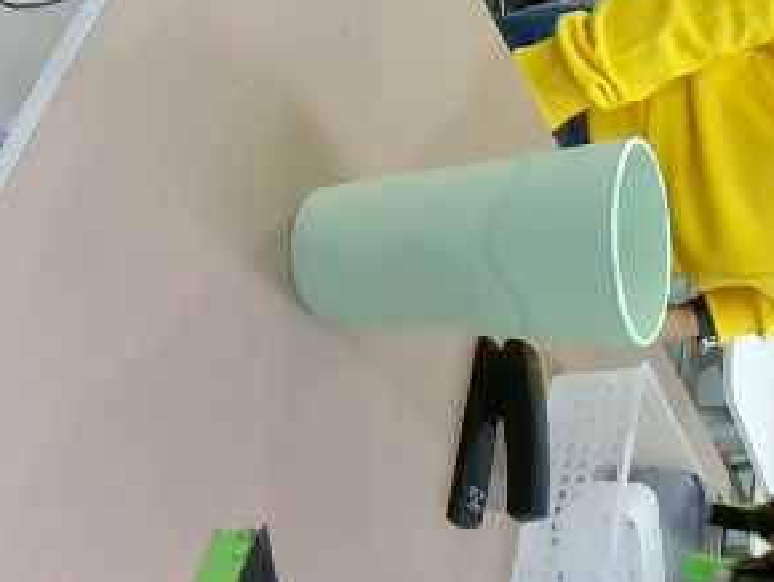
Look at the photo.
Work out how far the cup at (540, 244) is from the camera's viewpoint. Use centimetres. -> 37.8 cm.
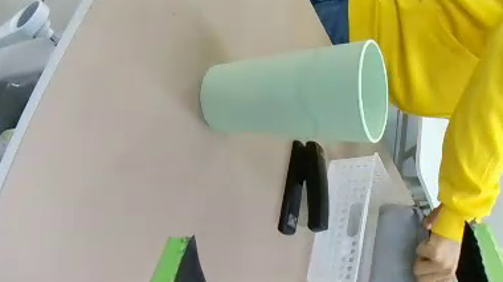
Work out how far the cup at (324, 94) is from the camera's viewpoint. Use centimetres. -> 37.9 cm.
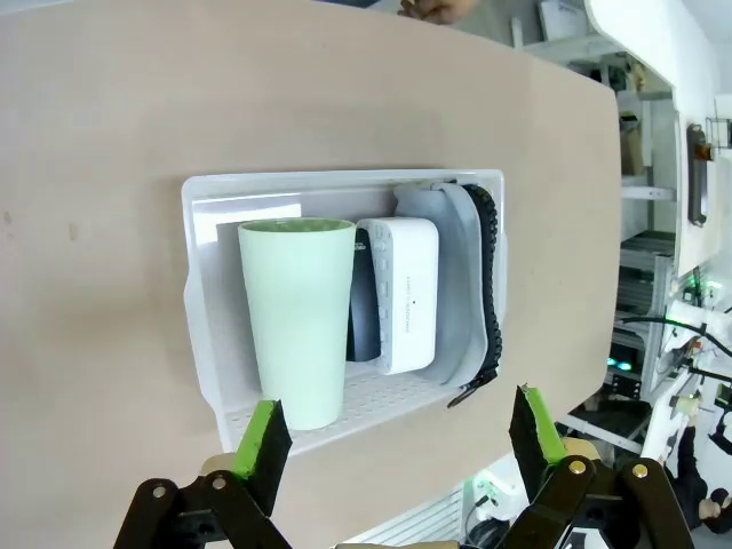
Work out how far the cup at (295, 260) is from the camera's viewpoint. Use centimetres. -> 25.8 cm.
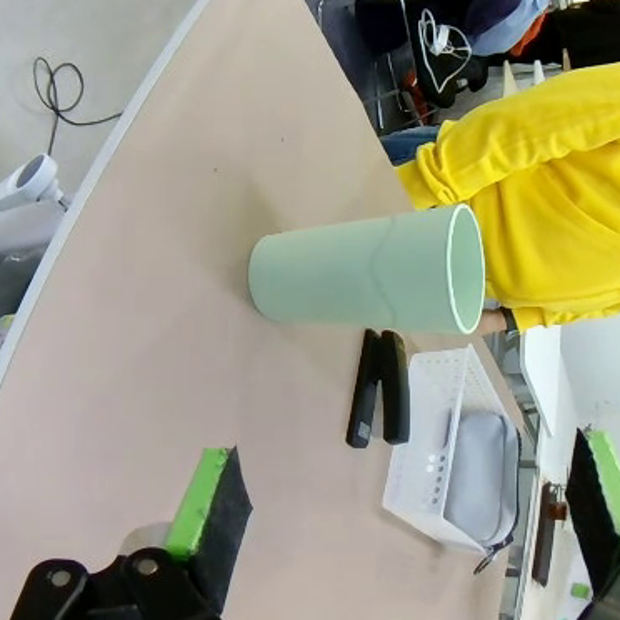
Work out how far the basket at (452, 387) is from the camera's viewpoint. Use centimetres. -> 67.9 cm.
